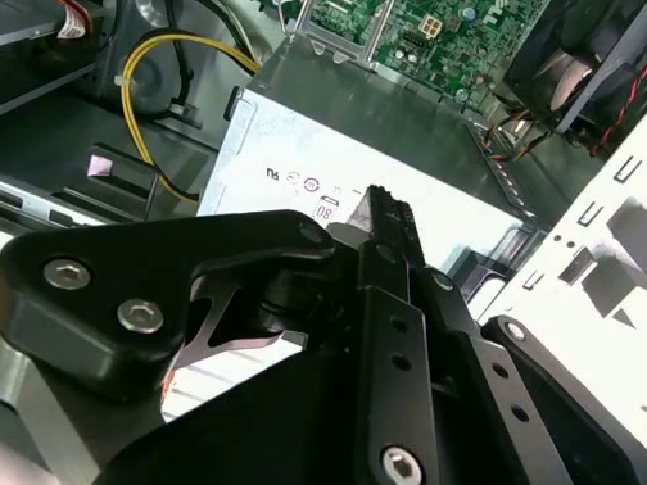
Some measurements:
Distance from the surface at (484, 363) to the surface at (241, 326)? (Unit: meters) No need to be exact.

0.05 m

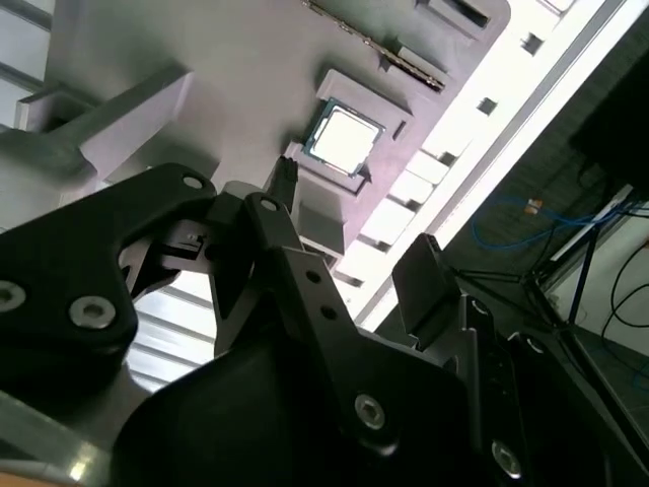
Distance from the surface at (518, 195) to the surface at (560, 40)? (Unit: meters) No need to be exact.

1.11 m

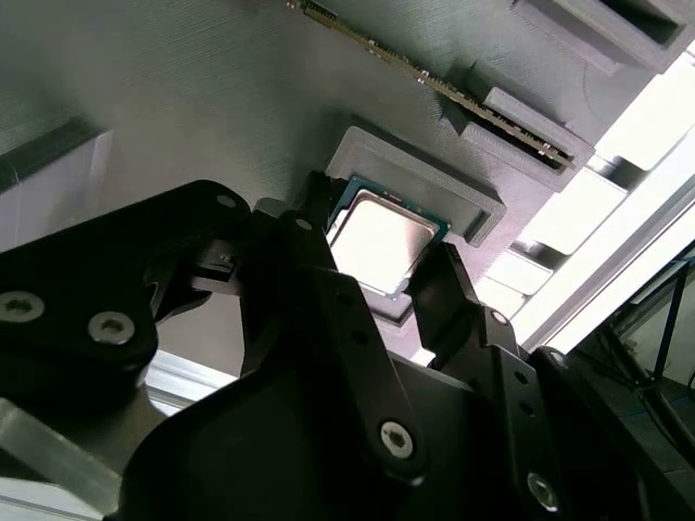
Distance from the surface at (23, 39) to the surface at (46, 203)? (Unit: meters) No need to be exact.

0.05 m

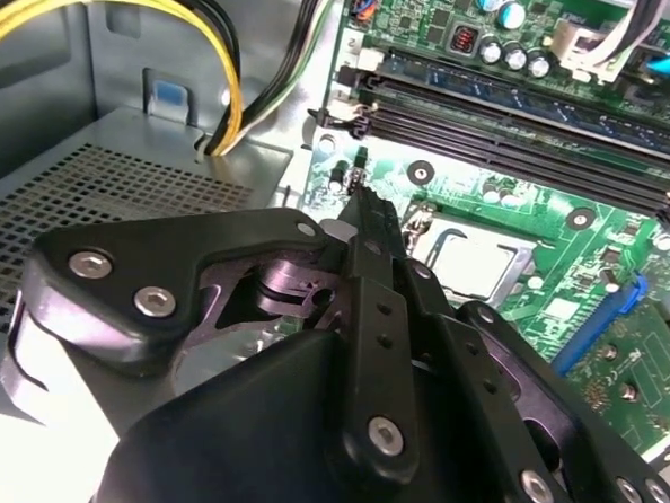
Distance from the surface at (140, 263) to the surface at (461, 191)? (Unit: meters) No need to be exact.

0.16 m

